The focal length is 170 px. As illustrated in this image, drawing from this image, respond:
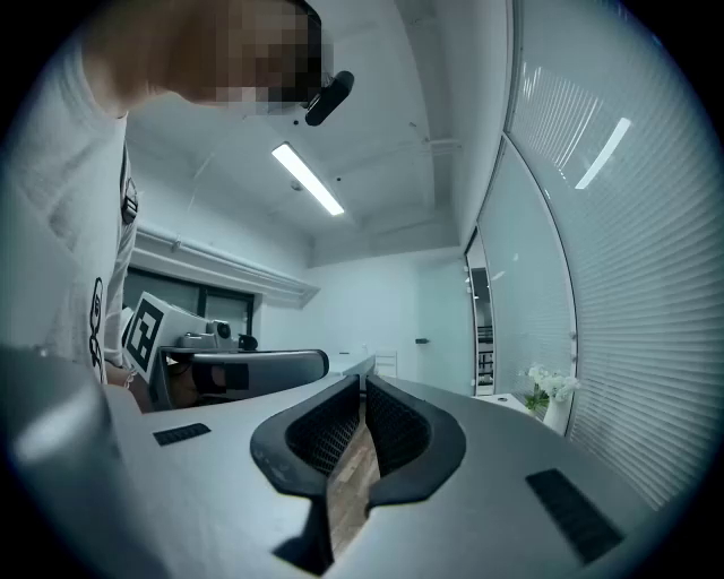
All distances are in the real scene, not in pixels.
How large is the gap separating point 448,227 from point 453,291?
1.131m

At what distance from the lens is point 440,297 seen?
8.324ft

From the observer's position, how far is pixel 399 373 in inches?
101.35

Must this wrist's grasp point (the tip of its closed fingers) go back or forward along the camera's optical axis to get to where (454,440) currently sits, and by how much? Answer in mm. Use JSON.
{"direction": "back", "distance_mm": 52}

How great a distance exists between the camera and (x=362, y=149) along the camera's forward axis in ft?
6.238

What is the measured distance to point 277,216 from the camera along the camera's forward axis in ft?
9.613

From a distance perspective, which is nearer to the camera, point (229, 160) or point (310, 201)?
point (229, 160)

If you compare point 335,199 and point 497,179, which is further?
point 335,199

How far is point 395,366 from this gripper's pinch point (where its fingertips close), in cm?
283.1

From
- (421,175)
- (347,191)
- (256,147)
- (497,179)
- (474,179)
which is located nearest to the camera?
(497,179)

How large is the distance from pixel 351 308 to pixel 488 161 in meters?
2.781

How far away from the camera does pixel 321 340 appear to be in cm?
319.5

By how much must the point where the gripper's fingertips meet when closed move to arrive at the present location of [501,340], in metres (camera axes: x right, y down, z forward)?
(1.273, 0.395, 1.158)

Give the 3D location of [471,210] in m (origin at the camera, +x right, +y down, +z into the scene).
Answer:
(1.313, -0.972, 1.742)

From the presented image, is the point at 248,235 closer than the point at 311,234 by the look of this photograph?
Yes

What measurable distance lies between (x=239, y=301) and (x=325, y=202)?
215.2 cm

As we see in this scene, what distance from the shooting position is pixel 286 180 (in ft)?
7.356

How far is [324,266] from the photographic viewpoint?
3.502 metres

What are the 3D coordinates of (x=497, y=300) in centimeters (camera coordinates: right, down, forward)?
(127.2, 8.2, 136.4)

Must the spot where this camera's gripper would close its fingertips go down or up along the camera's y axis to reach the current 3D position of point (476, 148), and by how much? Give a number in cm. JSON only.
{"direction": "up", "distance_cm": 137.1}

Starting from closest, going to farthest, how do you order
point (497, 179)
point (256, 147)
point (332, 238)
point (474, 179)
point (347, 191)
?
point (497, 179)
point (474, 179)
point (256, 147)
point (347, 191)
point (332, 238)

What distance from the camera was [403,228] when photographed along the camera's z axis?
3010mm

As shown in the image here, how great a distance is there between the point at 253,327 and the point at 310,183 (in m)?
2.400

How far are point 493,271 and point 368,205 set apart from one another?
243.4 centimetres

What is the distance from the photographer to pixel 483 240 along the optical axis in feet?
5.125

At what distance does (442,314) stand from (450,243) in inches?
47.17

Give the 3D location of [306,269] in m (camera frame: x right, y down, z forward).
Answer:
(-1.218, -0.476, 3.603)
